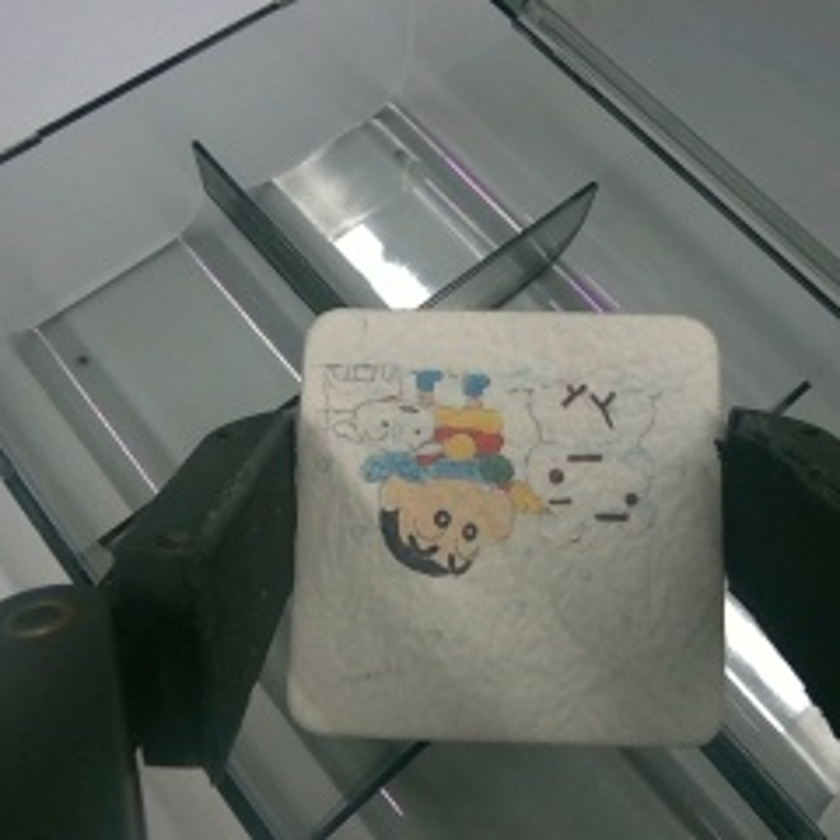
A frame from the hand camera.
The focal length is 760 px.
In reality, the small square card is 5cm wide.
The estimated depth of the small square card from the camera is 9cm.
